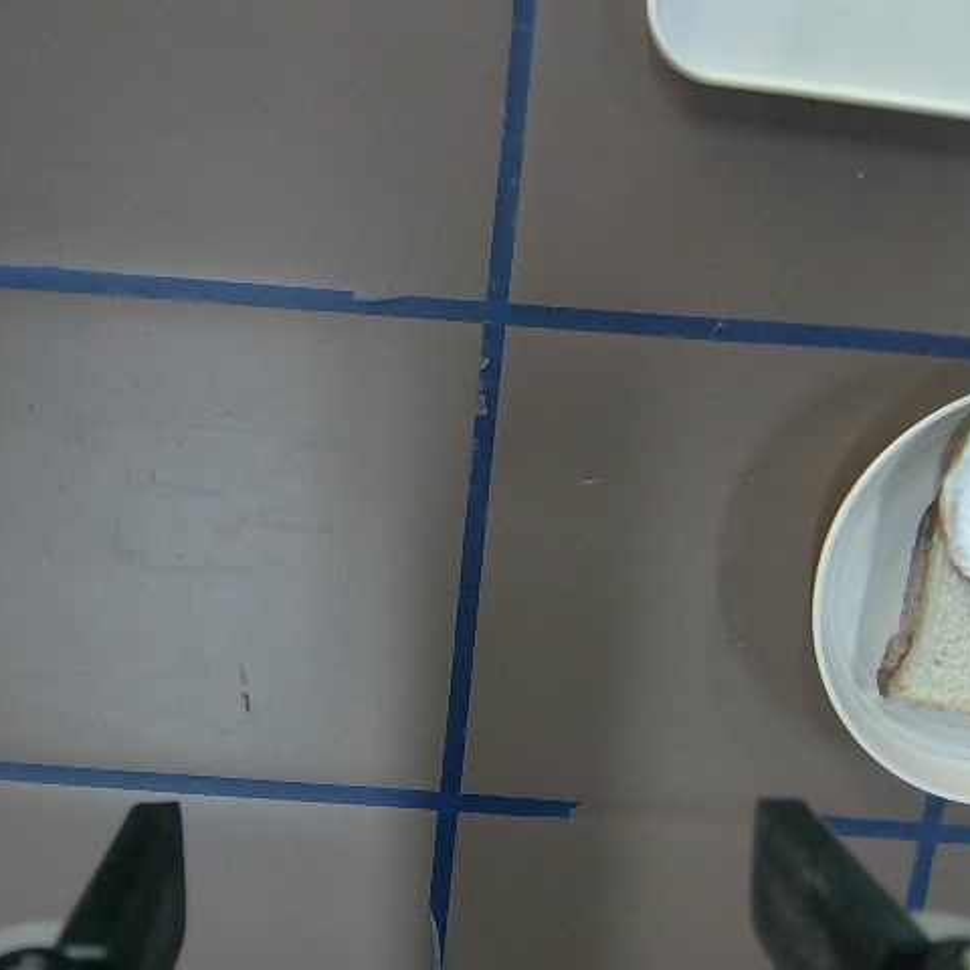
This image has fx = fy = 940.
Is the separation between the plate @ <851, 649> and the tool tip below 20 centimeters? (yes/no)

No

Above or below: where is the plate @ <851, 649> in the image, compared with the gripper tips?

Above

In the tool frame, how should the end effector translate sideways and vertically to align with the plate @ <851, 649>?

20.3 centimeters to the right / 4.9 centimeters down

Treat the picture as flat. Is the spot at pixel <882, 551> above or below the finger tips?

Above

